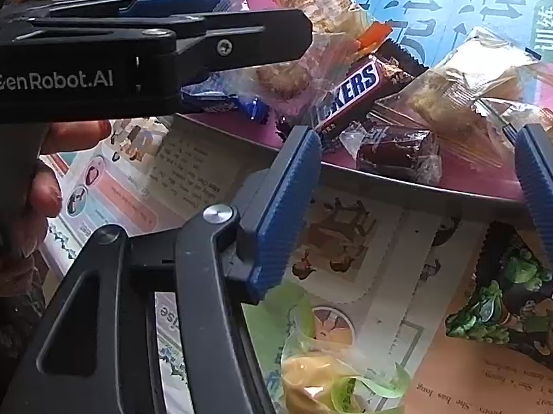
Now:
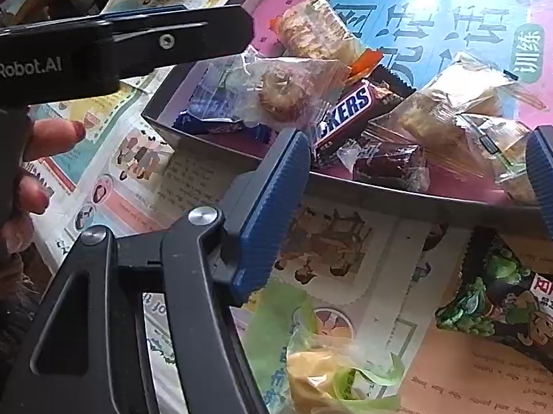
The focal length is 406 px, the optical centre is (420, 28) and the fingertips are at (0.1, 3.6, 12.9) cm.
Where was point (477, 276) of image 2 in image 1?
[492, 280]
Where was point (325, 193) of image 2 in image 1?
[327, 181]
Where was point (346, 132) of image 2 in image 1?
[350, 113]
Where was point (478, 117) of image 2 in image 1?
[499, 102]
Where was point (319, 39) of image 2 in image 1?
[323, 10]
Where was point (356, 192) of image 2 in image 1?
[361, 181]
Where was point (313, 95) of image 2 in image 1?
[317, 73]
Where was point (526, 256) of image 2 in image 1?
[541, 255]
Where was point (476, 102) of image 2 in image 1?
[495, 83]
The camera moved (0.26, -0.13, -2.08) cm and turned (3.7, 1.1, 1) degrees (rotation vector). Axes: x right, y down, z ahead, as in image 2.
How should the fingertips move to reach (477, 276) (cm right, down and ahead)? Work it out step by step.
In image 1: (492, 280)
Lens distortion: noticeable, but triangulation still works here
With the camera's turn undone = (492, 280) rotated by (-3.7, -1.1, -1) degrees = (492, 316)
Parallax in y = 316 - 276 = 40 px
Pixels from centre = 316 - 28 = 288 px
Depth = (focal length * move down - pixels from centre * move ahead) / parallax = (406 * (-0.13) - 288 * (-2.08)) / 40 = (-52.78 - (-599.04)) / 40 = 546.26 / 40 = 13.7 cm
Right of the camera ~ 2.2 cm
Down from the camera ~ 9.8 cm
Offset = (right, down, depth) - fingertips = (2.2, 9.8, 13.7) - (0.1, 3.6, 12.9) = (2.1, 6.2, 0.8) cm
Is that point where the fingertips would close? no
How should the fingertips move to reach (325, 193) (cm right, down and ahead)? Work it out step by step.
In image 1: (327, 181)
Lens distortion: too large to triangulate
Estimated depth ~ 19.2 cm
Right of the camera ~ -4.9 cm
Down from the camera ~ 8.5 cm
Offset = (right, down, depth) - fingertips = (-4.9, 8.5, 19.2) - (0.1, 3.6, 12.9) = (-5.0, 4.9, 6.3) cm
Is that point where the fingertips would close? no
